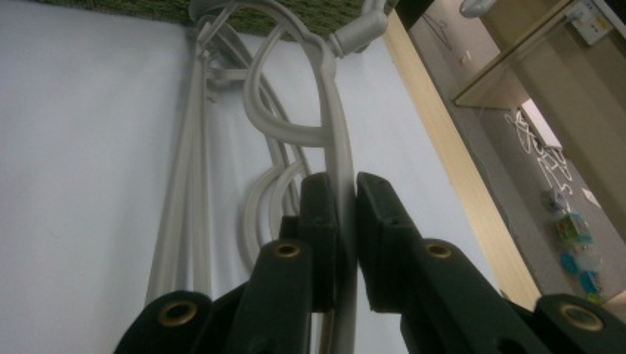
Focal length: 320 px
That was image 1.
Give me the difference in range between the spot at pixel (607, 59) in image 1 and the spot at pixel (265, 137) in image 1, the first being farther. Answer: Behind the spot at pixel (265, 137) in image 1, at a greater camera distance, sits the spot at pixel (607, 59) in image 1, by 35.7 inches.
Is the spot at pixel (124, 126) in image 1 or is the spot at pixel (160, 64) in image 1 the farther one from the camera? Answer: From the camera's viewpoint, the farther of the spot at pixel (124, 126) in image 1 and the spot at pixel (160, 64) in image 1 is the spot at pixel (160, 64) in image 1.
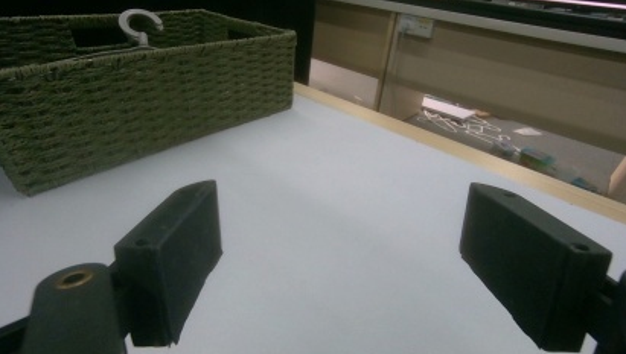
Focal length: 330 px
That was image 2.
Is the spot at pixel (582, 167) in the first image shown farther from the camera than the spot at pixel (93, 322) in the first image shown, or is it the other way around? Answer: Between the spot at pixel (582, 167) in the first image shown and the spot at pixel (93, 322) in the first image shown, the object deeper in the scene is the spot at pixel (582, 167) in the first image shown.
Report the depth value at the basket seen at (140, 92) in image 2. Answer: Along the camera's viewing axis, the basket seen at (140, 92) in image 2 is 14.3 inches out.
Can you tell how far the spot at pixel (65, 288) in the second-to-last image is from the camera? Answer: The distance from the camera to the spot at pixel (65, 288) in the second-to-last image is 7.7 inches.
